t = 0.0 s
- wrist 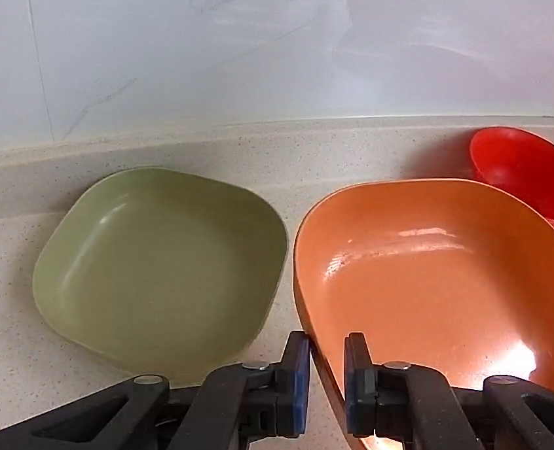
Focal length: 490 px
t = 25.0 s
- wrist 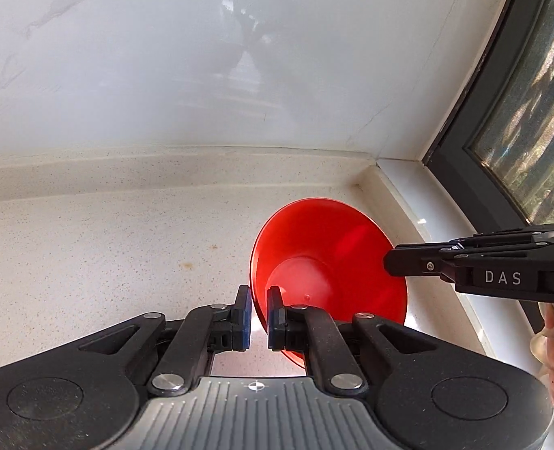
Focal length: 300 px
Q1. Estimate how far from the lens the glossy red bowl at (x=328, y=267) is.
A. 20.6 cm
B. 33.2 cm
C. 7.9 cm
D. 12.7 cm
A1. A

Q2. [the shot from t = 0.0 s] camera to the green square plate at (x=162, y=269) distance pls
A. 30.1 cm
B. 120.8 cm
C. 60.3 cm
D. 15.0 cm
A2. A

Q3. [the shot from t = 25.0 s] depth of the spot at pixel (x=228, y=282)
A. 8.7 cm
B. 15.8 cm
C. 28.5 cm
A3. C

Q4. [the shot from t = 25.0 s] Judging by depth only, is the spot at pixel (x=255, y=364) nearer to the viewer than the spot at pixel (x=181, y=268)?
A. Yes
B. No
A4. A

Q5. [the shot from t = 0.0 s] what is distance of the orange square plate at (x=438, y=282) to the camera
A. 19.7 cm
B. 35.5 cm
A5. A

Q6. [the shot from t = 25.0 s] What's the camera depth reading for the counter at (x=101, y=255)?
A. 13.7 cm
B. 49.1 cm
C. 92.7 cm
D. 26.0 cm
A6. D

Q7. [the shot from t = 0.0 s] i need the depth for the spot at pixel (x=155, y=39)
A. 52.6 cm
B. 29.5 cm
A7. B

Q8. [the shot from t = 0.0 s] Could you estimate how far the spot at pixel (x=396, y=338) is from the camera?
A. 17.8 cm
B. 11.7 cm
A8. A

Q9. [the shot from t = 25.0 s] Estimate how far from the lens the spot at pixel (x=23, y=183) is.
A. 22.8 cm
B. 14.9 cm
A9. A

